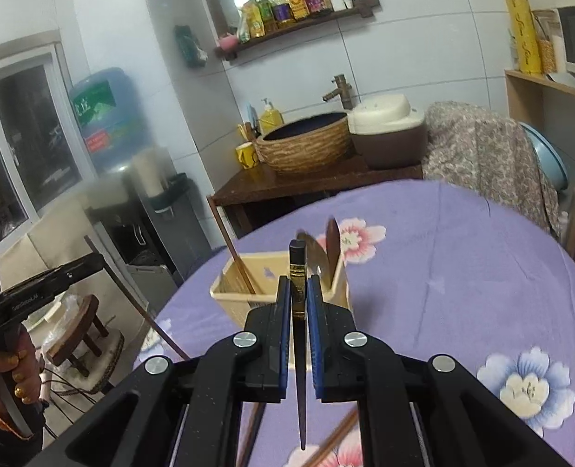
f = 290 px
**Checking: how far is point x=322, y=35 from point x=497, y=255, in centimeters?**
109.6 centimeters

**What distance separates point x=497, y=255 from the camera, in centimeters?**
37.5 centimeters

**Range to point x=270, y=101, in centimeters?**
124.5 centimeters

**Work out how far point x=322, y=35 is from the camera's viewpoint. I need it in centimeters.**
99.8 centimeters

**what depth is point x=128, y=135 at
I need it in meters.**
0.939 meters

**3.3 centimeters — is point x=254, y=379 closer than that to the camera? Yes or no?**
no

